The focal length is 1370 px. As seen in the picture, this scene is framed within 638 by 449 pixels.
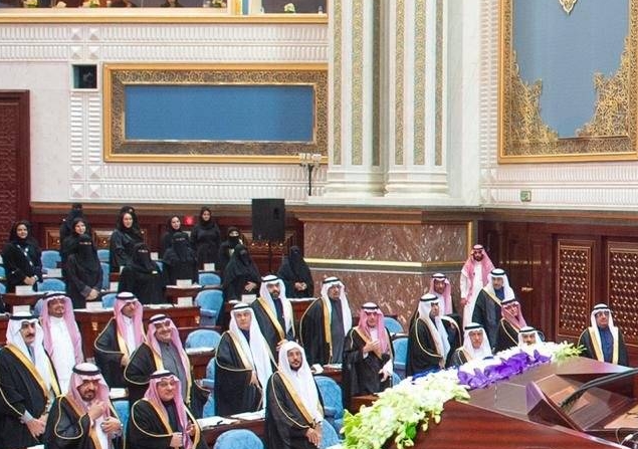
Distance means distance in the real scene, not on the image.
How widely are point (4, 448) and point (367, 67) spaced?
861 cm

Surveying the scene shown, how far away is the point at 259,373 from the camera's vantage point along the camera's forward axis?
11.4 m

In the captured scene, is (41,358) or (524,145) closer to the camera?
(41,358)

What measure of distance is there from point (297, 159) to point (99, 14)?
3594 mm

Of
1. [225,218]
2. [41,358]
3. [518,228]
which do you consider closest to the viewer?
[41,358]

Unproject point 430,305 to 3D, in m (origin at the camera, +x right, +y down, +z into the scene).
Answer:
(1.05, 0.77, 13.00)

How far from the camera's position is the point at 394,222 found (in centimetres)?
1654

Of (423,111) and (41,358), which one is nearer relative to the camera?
(41,358)

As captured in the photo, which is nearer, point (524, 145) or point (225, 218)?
point (524, 145)

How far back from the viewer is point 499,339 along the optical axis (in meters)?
13.6

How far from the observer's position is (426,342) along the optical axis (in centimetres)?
1265

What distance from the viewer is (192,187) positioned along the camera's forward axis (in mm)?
19628

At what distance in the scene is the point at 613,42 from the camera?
49.2 feet

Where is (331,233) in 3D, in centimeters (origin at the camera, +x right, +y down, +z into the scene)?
(15, 11, 1693)

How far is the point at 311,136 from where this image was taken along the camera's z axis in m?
19.3

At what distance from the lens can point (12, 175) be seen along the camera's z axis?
66.2 ft

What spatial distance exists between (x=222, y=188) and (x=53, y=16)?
350 centimetres

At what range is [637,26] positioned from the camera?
47.7ft

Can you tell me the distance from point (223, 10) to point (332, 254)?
464 centimetres

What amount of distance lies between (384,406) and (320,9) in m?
16.3

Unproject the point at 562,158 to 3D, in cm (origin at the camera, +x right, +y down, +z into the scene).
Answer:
(282, -77, 1580)

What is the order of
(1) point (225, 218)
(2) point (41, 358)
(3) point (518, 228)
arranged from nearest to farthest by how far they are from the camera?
(2) point (41, 358)
(3) point (518, 228)
(1) point (225, 218)

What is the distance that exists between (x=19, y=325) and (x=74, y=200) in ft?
32.3
